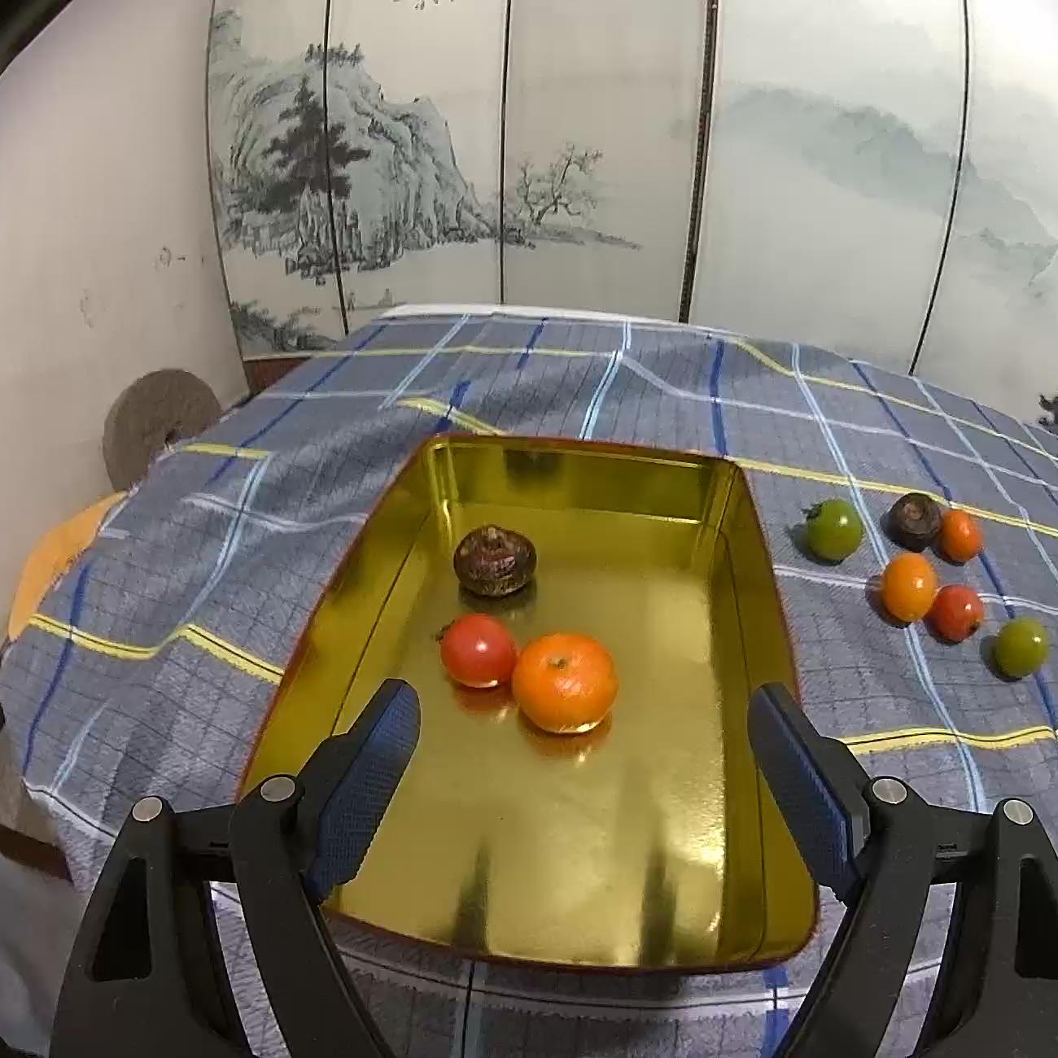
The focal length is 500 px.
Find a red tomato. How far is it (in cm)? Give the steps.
Pixel: (478, 649)
Edges: (478, 614), (478, 689)
Size in the image = 689 - 614 = 75 px
Actual size ≈ 3.1 cm
Distance from the camera = focal length · actual size / size in the image = 500 · 3.1 / 75 = 20.7 cm
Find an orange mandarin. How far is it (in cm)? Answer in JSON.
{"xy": [566, 682], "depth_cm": 17.7}
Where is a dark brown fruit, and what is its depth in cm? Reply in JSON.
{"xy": [495, 560], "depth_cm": 23.3}
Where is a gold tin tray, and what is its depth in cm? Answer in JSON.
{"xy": [751, 587], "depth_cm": 22.2}
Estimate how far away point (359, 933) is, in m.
0.124
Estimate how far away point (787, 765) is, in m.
0.087
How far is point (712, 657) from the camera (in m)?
0.226
